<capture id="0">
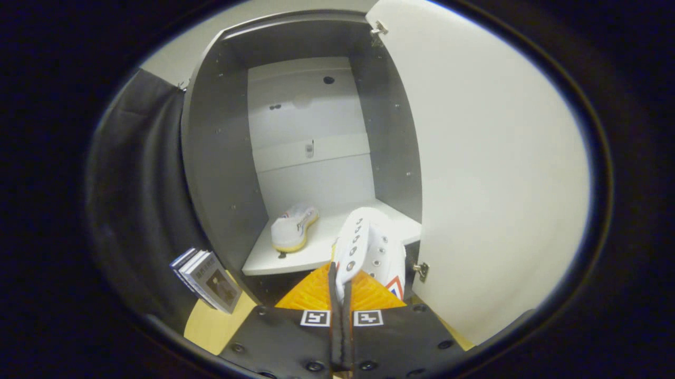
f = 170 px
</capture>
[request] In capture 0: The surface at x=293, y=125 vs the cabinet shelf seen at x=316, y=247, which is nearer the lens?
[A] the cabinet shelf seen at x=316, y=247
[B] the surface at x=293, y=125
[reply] [A] the cabinet shelf seen at x=316, y=247
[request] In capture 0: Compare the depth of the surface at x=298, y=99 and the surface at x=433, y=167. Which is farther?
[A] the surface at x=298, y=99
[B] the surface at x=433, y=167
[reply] [A] the surface at x=298, y=99
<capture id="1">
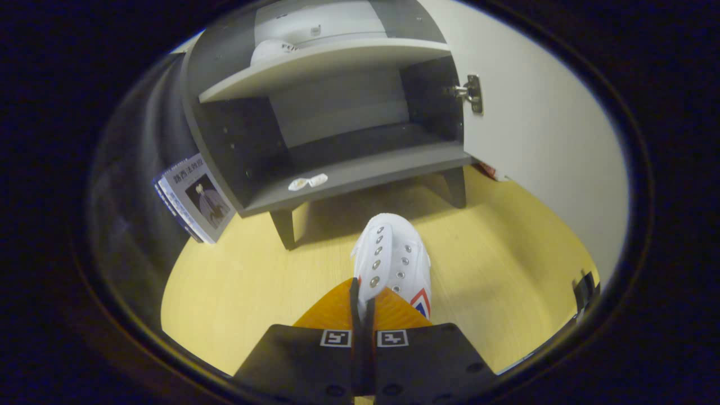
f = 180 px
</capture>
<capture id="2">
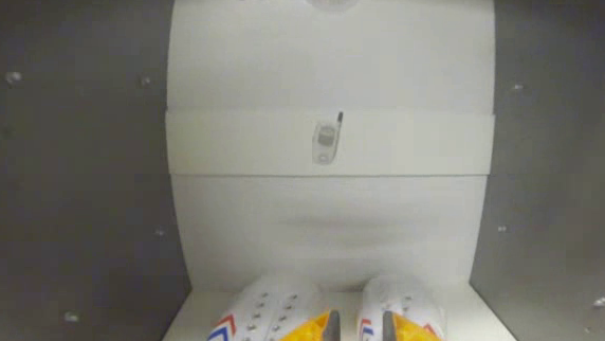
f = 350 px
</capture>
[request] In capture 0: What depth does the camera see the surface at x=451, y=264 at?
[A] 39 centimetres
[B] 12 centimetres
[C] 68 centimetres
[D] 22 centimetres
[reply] [D] 22 centimetres
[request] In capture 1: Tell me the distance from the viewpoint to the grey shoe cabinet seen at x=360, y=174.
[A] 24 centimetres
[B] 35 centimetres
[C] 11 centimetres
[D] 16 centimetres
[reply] [A] 24 centimetres
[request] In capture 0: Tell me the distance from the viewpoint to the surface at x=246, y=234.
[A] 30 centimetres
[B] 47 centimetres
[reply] [A] 30 centimetres
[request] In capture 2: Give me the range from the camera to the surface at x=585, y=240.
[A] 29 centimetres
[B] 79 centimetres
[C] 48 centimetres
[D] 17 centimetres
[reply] [D] 17 centimetres
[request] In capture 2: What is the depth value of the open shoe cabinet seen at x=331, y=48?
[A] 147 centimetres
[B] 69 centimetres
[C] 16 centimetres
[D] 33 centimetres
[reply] [D] 33 centimetres
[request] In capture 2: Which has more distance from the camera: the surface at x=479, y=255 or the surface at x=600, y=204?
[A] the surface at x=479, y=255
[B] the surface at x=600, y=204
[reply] [A] the surface at x=479, y=255
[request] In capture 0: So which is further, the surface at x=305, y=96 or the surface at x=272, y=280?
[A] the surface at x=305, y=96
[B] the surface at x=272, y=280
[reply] [A] the surface at x=305, y=96
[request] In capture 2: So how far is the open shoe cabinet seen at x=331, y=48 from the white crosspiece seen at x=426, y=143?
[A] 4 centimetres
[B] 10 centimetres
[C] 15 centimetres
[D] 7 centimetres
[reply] [C] 15 centimetres
